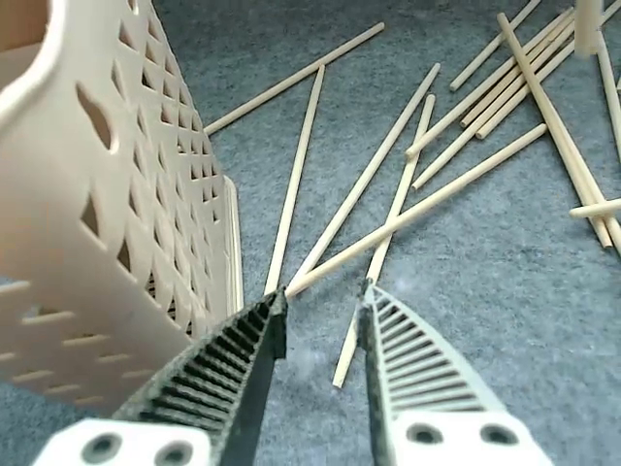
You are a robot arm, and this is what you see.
Question: how far away is the spot at (57, 257) from the camera in this shot
Use millimetres. Just the number.
Answer: 93

Question: depth from camera for the spot at (442, 37)
Use millimetres. Just the number.
Answer: 330

Question: Tell me: the spot at (64, 207) or the spot at (349, 182), which is nearer the camera?
Answer: spot at (64, 207)

Question: Tell me the distance from the viewpoint to the spot at (278, 314). Use millimetres. Just the number.
Answer: 127

